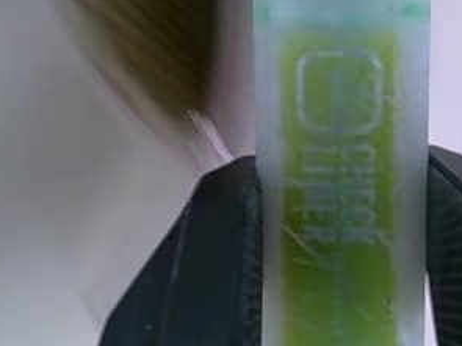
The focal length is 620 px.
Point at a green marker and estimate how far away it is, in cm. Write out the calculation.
Pixel: (340, 27)
Opposite edges: (257, 120), (428, 120)
Span in pixels = 428 - 257 = 171 px
Actual span ~ 2.4 cm
Depth = focal length * actual span / span in pixels = 620 * 2.4 / 171 = 8.7 cm
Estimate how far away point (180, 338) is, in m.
0.060
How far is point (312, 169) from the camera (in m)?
0.087
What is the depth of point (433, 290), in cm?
9.1
